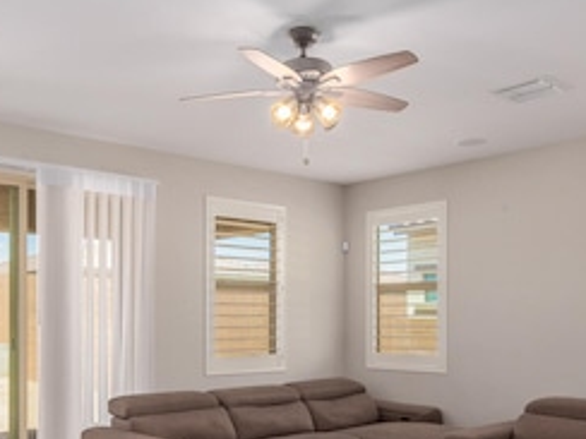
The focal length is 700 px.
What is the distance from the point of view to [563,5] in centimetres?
325

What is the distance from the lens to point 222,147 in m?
5.70

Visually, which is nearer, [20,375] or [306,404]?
[20,375]

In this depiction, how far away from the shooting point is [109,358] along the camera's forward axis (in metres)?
5.28

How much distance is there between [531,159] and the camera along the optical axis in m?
5.82

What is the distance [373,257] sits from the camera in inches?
272

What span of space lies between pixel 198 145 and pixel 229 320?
5.19 ft

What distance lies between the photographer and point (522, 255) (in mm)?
5755

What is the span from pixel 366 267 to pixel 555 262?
194 centimetres

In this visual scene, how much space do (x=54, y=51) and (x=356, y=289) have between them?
411 cm

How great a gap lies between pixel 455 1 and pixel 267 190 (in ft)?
11.7

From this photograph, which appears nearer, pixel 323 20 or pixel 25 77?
pixel 323 20

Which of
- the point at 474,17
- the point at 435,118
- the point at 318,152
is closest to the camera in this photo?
the point at 474,17

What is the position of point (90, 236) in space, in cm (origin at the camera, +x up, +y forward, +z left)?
(-15, 527, 154)

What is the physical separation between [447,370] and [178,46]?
387 cm

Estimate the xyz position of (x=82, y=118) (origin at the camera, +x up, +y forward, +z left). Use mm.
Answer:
(671, 4927, 1456)

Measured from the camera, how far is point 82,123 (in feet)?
16.6

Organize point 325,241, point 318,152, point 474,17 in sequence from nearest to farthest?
point 474,17 → point 318,152 → point 325,241

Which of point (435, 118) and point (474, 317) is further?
point (474, 317)

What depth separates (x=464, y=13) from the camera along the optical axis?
10.9 feet

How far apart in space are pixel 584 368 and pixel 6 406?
14.3 feet

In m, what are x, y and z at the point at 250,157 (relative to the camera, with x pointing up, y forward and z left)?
(0.50, 6.03, 0.36)

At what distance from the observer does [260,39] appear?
3.59 metres
